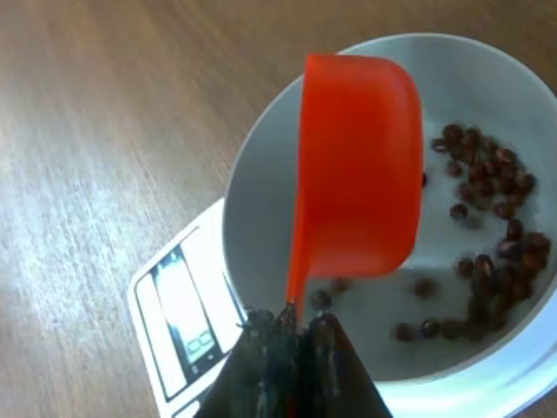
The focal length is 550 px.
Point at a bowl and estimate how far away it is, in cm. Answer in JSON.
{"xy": [480, 91], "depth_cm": 19.6}
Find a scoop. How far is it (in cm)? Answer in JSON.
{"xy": [350, 142], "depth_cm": 11.1}
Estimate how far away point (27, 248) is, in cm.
37.3
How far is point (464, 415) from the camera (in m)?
0.190
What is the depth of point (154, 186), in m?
0.345
